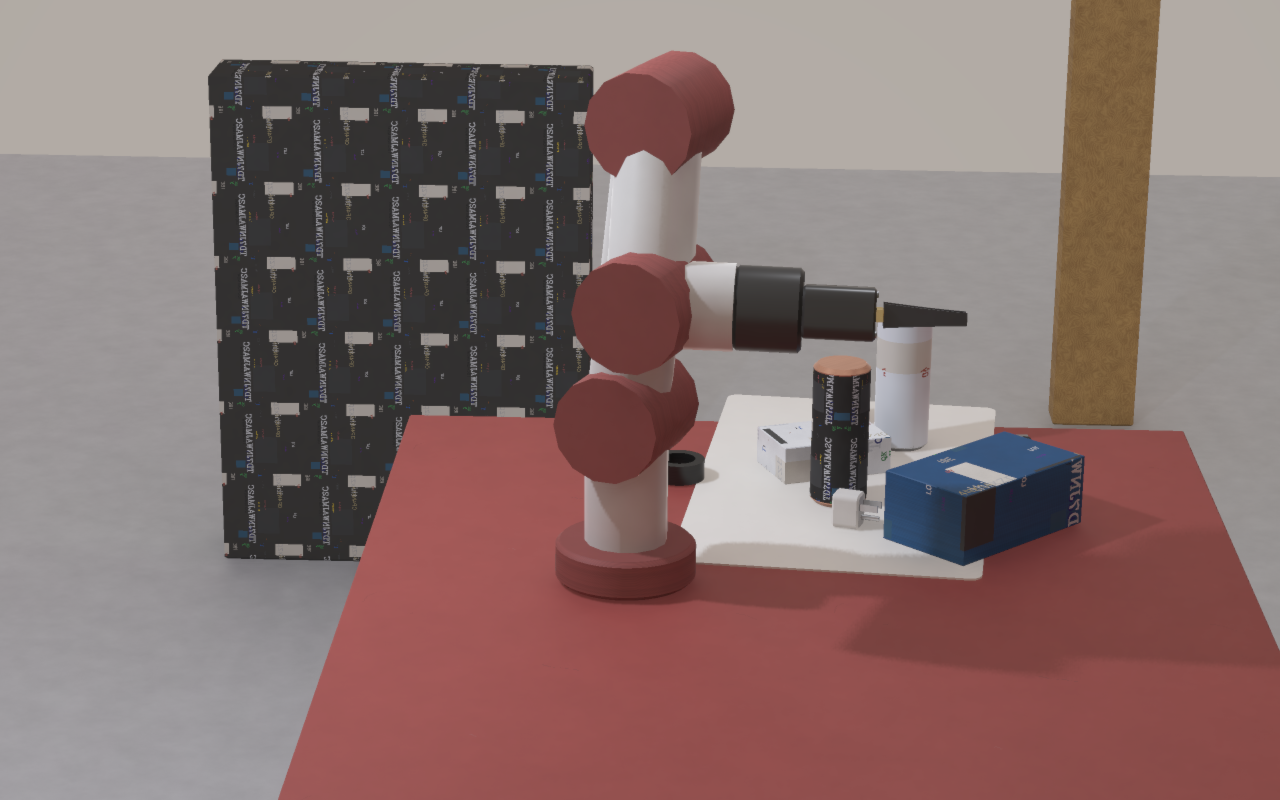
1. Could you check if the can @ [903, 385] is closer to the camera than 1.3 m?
no
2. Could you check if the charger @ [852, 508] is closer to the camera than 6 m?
yes
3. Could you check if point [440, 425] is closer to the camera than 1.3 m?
no
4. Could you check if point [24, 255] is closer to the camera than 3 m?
no
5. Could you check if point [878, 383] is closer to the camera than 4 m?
yes
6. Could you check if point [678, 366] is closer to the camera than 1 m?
no
